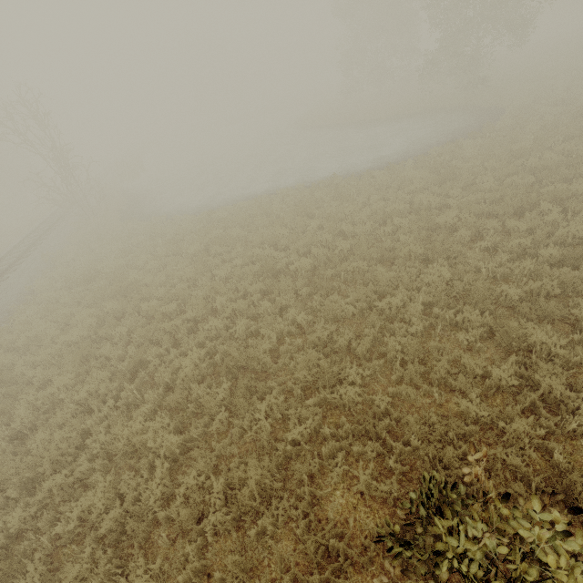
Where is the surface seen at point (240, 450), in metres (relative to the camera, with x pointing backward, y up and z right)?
(-5.56, -3.03, -0.98)

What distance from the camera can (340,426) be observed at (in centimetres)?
543

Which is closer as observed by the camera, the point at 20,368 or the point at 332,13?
the point at 20,368

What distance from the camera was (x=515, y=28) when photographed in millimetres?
20141

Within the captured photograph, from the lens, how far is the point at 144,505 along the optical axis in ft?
16.3

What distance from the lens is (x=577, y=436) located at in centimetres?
441

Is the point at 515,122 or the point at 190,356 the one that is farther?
the point at 515,122

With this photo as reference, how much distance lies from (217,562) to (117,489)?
2.39 m

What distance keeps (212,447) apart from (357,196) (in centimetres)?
1181

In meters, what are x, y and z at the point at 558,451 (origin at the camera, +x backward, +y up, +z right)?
(-4.21, -2.31, 3.86)

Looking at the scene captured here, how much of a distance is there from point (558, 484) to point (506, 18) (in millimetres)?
28680

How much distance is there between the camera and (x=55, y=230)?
21.0 meters

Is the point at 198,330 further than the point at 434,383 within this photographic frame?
Yes

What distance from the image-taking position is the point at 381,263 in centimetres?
913

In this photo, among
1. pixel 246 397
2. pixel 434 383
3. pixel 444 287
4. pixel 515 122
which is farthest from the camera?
pixel 515 122

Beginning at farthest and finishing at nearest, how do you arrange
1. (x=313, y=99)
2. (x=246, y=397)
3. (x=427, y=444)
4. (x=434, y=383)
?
(x=313, y=99) → (x=246, y=397) → (x=434, y=383) → (x=427, y=444)

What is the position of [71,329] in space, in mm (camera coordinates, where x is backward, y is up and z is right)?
(-9984, -1295, -7535)

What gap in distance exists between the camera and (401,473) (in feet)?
15.1

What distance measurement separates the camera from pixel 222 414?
19.5 ft

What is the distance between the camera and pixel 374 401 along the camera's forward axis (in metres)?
5.65
